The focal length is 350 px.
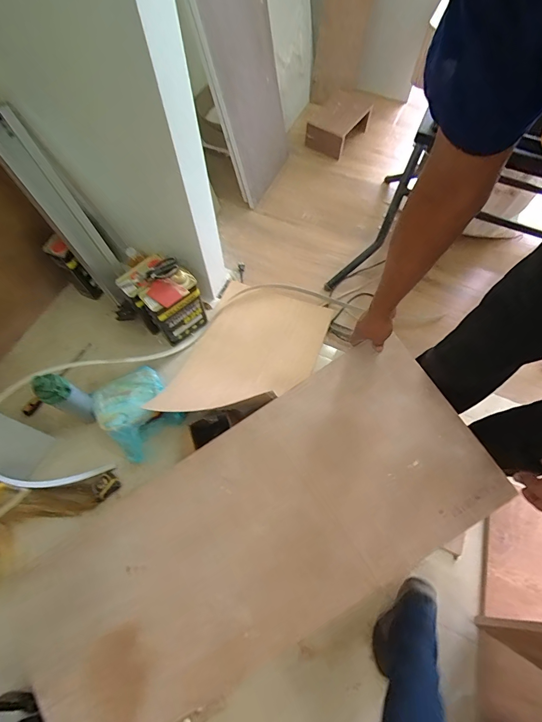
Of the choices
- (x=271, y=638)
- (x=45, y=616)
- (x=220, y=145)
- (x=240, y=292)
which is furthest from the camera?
(x=220, y=145)

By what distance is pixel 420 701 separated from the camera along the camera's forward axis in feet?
2.01

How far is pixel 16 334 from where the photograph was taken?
1323 mm

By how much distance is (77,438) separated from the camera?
108.3 centimetres

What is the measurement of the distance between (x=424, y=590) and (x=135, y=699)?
65.8 cm

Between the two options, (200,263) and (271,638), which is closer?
(271,638)

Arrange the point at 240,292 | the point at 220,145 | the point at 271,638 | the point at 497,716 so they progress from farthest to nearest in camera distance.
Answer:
the point at 220,145 > the point at 240,292 > the point at 497,716 > the point at 271,638

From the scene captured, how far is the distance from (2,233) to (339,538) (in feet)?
4.22

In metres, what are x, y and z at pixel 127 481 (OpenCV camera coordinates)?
(-0.429, 0.361, 1.036)

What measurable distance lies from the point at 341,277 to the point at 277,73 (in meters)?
0.89

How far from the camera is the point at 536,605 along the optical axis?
35.09 inches

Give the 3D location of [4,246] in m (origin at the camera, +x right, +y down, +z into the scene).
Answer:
(-0.856, -0.369, 1.107)

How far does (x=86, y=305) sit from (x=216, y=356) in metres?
0.57

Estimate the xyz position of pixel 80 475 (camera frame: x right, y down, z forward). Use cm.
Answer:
(-56.3, 33.9, 101.8)

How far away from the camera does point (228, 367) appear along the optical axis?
1159 mm

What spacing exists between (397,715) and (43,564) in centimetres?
75.4

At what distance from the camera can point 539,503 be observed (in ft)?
1.80

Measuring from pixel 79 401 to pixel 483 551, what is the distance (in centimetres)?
122.9

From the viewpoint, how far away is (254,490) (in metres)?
0.70

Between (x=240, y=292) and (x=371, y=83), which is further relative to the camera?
(x=371, y=83)

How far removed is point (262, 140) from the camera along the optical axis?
1396mm

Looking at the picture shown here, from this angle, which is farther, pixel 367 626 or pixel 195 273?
pixel 195 273

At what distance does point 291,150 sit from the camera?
1.57m
